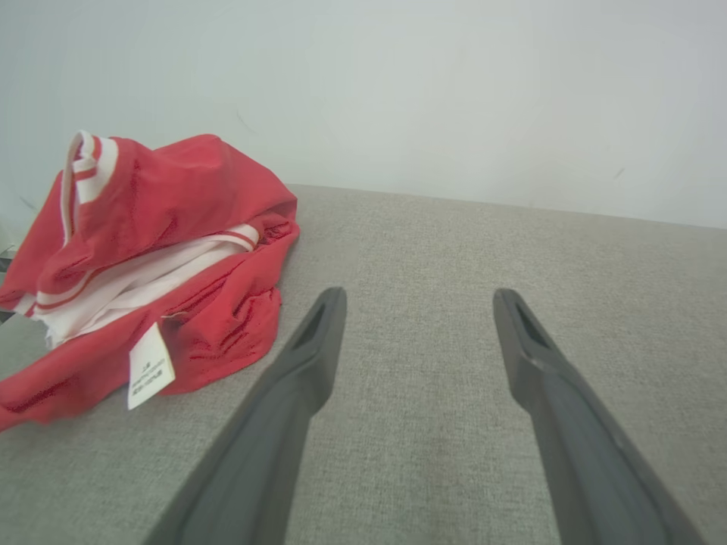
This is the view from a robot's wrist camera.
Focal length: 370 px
(1) From this vantage point, how far off is pixel [185, 397]?
Solution: 20.2 centimetres.
(2) From this vantage point, how far off is pixel [485, 116]?
Solution: 51.5 centimetres.
(3) From this vantage point, how far off is pixel [725, 186]?
Solution: 49.3 centimetres.
(4) From this vantage point, how far off is pixel [130, 194]?
Solution: 20.2 centimetres.
(5) From this vantage point, how far off is pixel [659, 294]?
Solution: 24.9 centimetres.
(6) From this vantage point, how far off is pixel [609, 41]?
Solution: 43.7 centimetres.
(7) Give the depth of pixel [463, 365] relative to the camera.
Solution: 20.4 centimetres.
